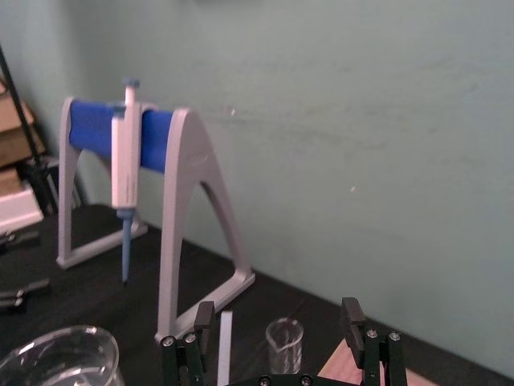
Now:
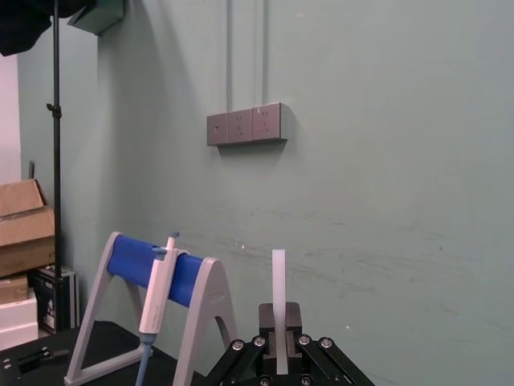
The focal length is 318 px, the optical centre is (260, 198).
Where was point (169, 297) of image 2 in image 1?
[142, 165]
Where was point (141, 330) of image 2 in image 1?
[114, 204]
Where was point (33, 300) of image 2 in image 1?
[28, 191]
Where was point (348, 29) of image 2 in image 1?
out of view
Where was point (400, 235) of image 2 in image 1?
[422, 74]
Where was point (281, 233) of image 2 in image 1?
[275, 90]
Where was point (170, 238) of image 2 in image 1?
[128, 89]
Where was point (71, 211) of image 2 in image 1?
[39, 94]
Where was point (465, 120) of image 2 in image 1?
out of view
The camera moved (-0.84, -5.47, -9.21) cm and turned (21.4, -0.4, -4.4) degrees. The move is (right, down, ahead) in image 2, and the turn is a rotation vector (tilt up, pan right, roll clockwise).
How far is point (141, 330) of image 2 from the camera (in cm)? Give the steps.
In image 1: (114, 204)
Lens distortion: small
With the camera's turn undone = (114, 204) rotated by (-21.4, 0.4, 4.4) degrees = (101, 317)
Disparity in x = 101 − 141 = -40 px
Pixels from centre = 101 − 260 = -159 px
Depth = (focal length × move right − pixels from centre × move ahead) / disparity = (318 × (-0.84) − (-159) × (-9.21)) / (-40) = (-267.12 − 1464.39) / (-40) = -1731.51 / (-40) = 43.3 cm
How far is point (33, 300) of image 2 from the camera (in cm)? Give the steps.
In image 1: (28, 191)
Lens distortion: small
With the camera's turn undone = (28, 191) rotated by (-21.4, 0.4, 4.4) degrees = (16, 295)
Disparity in x = 16 − 33 = -17 px
Pixels from centre = 16 − 260 = -244 px
Depth = (focal length × move right − pixels from centre × move ahead) / disparity = (318 × (-0.84) − (-244) × (-9.21)) / (-17) = (-267.12 − 2247.24) / (-17) = -2514.36 / (-17) = 147.9 cm
